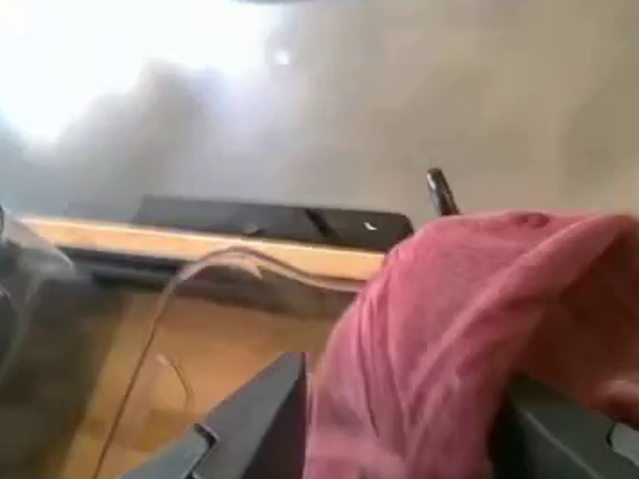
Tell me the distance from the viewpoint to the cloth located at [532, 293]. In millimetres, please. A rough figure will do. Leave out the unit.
92

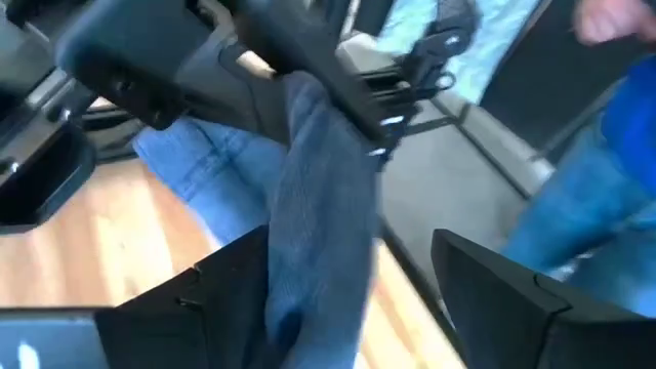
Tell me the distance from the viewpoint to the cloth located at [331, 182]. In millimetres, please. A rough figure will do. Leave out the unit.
99

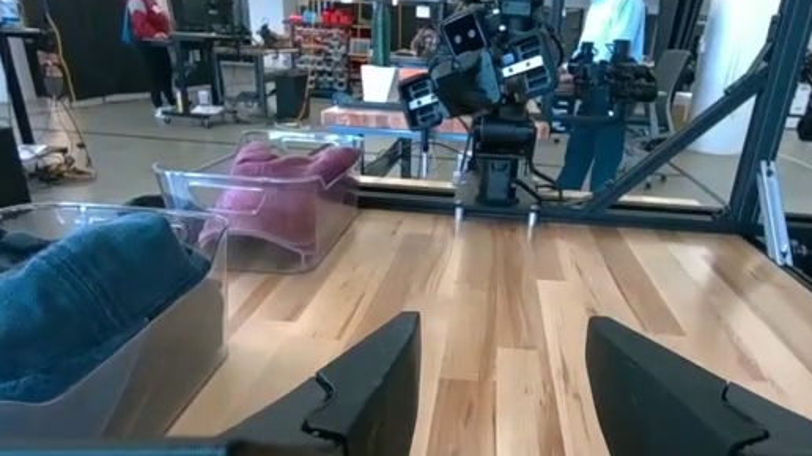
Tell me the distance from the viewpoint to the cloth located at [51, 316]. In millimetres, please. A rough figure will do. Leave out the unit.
245

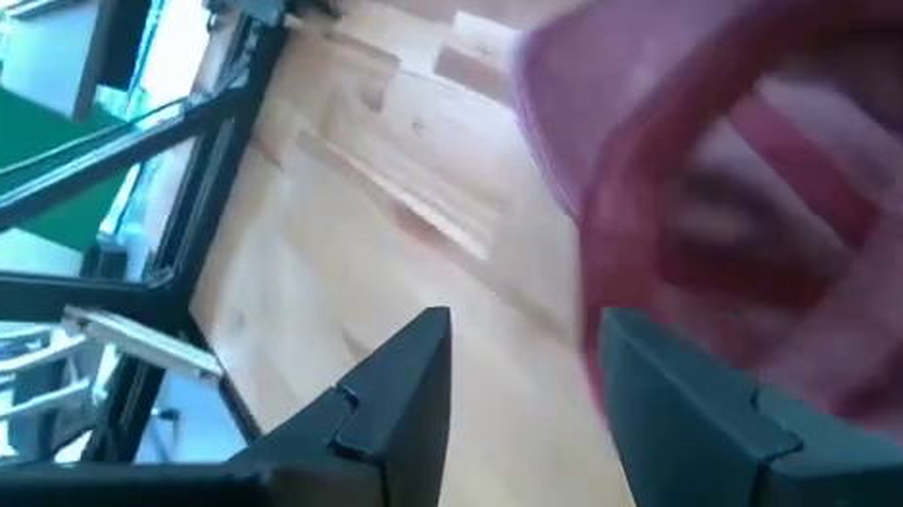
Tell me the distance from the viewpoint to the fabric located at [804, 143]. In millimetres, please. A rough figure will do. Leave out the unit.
255

